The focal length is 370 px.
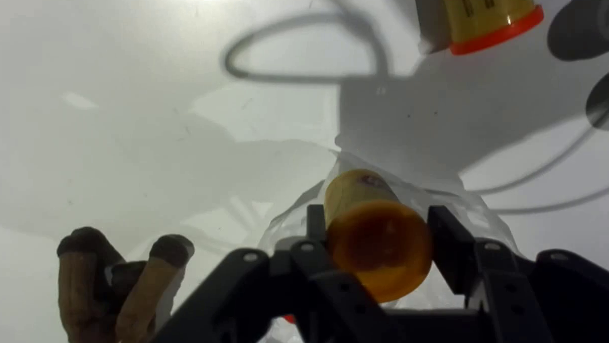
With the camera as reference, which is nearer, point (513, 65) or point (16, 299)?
point (513, 65)

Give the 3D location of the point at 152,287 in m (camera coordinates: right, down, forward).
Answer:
(-0.125, 0.095, 0.305)

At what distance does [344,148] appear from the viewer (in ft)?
0.945

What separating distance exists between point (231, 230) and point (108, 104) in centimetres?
13.9

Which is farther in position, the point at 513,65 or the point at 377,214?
the point at 513,65

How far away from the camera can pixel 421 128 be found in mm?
279

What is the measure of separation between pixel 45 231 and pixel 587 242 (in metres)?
0.487

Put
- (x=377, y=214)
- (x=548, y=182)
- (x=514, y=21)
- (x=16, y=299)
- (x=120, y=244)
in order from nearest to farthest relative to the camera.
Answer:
(x=377, y=214)
(x=514, y=21)
(x=548, y=182)
(x=120, y=244)
(x=16, y=299)

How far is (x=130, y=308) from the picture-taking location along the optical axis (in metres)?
0.297

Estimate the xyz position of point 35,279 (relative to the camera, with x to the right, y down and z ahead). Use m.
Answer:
(-0.260, 0.104, 0.361)

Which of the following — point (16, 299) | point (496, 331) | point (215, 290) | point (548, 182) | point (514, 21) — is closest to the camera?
point (496, 331)

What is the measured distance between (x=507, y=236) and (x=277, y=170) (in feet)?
0.675

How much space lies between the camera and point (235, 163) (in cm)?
29.6

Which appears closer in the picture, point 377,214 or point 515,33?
point 377,214

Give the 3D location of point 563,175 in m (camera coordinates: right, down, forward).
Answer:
(0.210, 0.003, 0.298)

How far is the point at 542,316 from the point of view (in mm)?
85

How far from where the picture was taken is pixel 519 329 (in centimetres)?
7.8

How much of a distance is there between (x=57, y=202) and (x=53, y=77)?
4.40 inches

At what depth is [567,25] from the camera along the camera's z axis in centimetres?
24.2

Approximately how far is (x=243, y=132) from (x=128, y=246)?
6.29 inches

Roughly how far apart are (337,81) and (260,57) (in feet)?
0.183

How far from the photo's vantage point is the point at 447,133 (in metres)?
0.281

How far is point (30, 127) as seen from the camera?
0.929ft
